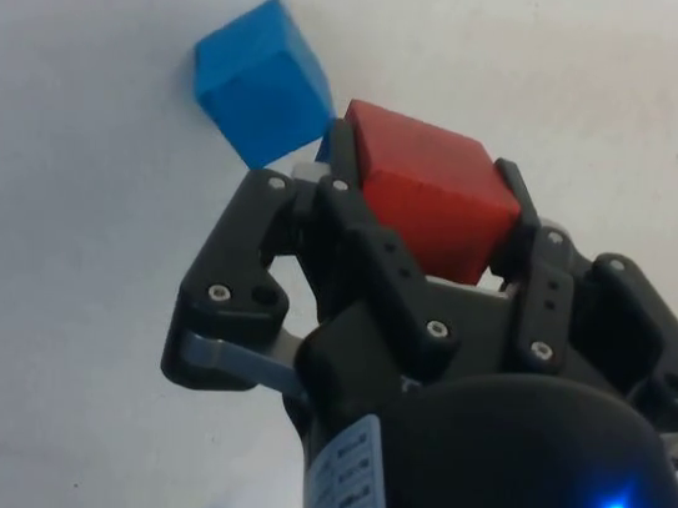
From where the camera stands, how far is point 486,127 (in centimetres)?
43.5

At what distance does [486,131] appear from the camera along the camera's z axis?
0.436m

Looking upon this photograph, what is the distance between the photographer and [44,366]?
0.530m

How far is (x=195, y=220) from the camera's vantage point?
17.91 inches

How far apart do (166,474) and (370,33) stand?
426 millimetres

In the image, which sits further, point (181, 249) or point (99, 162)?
point (181, 249)

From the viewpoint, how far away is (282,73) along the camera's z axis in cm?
33.9

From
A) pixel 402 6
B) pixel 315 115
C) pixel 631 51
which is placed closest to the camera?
pixel 315 115

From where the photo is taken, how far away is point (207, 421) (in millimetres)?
597

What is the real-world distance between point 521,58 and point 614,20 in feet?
0.160

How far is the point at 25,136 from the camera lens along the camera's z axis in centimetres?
40.4

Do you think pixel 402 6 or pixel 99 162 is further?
pixel 99 162

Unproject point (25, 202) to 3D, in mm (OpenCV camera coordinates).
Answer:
(-178, -29, 432)

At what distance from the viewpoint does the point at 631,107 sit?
1.435 feet

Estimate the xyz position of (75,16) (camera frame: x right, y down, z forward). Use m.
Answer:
(-0.124, -0.112, 0.364)

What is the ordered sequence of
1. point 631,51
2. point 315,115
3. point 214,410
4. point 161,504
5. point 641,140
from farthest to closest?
point 161,504, point 214,410, point 641,140, point 631,51, point 315,115

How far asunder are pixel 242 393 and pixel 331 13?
1.015 feet

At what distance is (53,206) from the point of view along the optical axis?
437 mm

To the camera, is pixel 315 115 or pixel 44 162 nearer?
pixel 315 115

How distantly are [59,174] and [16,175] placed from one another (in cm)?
2.2

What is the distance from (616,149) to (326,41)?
0.618 ft

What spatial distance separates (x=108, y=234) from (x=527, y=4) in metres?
0.266

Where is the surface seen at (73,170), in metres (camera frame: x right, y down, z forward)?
(-0.147, -0.046, 0.422)
